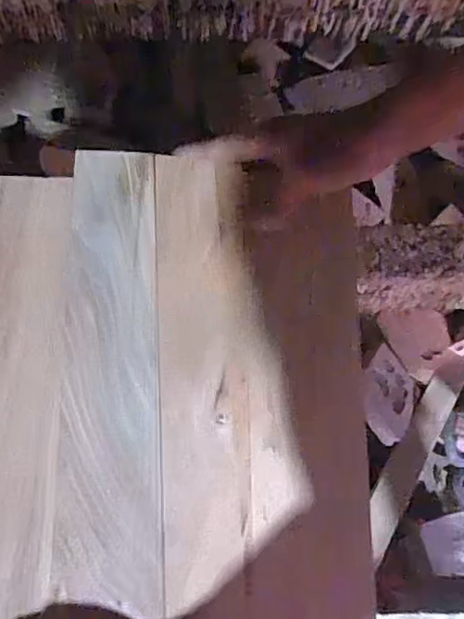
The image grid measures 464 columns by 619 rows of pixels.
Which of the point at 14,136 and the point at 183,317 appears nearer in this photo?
the point at 183,317

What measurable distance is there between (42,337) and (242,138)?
223 mm

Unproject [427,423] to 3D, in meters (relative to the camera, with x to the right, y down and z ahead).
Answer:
(0.378, 0.228, 1.119)

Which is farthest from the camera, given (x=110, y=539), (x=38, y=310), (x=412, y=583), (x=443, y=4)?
(x=412, y=583)

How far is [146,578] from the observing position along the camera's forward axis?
0.380 meters

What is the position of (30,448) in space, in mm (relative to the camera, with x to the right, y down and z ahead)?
(-152, 105, 402)

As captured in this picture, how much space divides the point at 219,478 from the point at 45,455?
0.130 meters

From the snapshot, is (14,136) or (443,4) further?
(14,136)

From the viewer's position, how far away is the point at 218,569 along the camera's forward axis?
383 millimetres

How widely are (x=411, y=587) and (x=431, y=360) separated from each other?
0.437 metres

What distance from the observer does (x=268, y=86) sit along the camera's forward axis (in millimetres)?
1207

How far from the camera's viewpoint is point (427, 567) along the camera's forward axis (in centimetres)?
93.4

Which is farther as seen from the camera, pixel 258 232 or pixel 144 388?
pixel 258 232

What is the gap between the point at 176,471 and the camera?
1.332ft

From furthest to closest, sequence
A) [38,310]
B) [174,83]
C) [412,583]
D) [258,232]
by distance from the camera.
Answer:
[174,83] → [412,583] → [258,232] → [38,310]

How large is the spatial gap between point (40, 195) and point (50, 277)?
71mm

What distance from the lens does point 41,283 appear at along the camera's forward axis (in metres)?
0.443

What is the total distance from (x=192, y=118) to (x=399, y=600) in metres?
0.968

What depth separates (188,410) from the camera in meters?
0.419

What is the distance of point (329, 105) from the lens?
1.268m

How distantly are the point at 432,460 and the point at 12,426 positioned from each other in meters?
0.926

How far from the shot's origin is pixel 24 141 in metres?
0.967

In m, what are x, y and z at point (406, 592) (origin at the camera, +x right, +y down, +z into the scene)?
(0.277, 0.458, 0.891)
